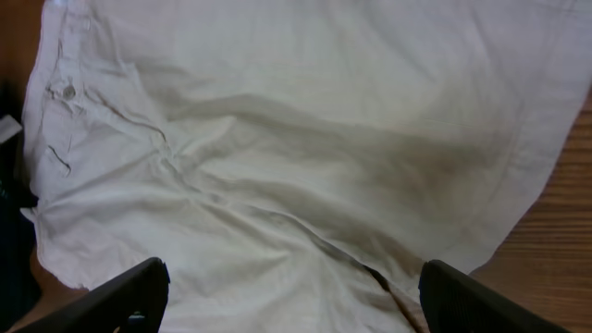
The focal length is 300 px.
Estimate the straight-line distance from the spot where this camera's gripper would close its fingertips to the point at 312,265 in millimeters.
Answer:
213

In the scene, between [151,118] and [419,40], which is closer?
[419,40]

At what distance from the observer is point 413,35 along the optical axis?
236mm

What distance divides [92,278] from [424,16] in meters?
0.52

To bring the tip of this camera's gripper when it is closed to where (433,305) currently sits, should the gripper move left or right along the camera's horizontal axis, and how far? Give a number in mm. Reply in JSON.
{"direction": "right", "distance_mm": 41}

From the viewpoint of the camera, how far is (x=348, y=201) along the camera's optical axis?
27.5 centimetres

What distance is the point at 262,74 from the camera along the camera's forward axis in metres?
0.29

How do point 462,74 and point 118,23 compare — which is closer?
point 462,74

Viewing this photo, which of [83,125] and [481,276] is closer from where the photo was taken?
[481,276]

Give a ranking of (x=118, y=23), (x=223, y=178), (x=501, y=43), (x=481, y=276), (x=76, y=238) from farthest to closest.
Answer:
1. (x=76, y=238)
2. (x=118, y=23)
3. (x=223, y=178)
4. (x=481, y=276)
5. (x=501, y=43)

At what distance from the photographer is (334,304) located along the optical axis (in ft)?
0.97

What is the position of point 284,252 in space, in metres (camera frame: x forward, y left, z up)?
(0.307, 0.009, -0.089)

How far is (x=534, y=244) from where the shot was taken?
22.7cm

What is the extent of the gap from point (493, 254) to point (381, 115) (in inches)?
5.66

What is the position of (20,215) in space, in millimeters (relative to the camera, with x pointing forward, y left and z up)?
(452, 415, -78)

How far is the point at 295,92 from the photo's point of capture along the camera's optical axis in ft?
0.91

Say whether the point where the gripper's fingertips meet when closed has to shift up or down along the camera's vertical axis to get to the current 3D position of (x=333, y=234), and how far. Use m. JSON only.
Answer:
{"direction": "down", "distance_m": 0.031}

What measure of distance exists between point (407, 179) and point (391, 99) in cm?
6.9

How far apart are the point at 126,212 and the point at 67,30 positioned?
0.24m

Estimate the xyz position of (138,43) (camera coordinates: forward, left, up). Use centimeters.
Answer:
(33.6, 17.5, 13.7)

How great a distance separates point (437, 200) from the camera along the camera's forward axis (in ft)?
0.81

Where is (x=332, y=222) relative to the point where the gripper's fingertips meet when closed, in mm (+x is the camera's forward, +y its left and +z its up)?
(189, -37, -19)

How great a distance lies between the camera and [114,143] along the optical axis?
0.37m

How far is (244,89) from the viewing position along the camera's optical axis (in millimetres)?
297

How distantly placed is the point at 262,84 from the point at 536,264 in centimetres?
27.3

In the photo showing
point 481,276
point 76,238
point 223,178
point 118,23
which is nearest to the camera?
point 481,276

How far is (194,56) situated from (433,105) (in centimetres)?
23.7
